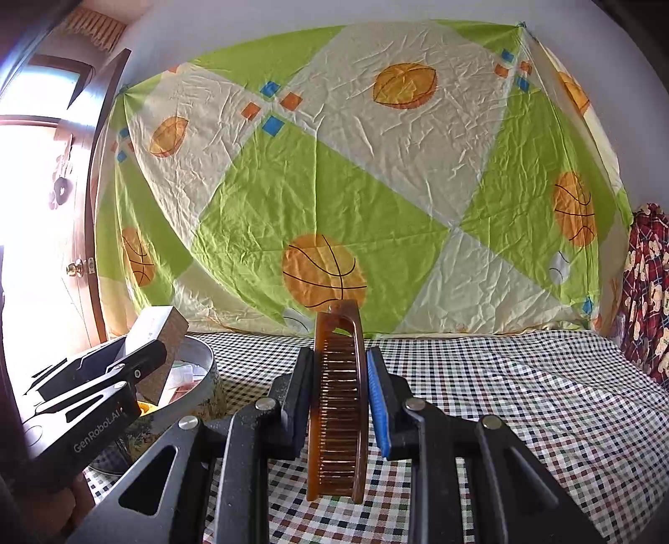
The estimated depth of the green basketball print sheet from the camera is 39.6 centimetres.
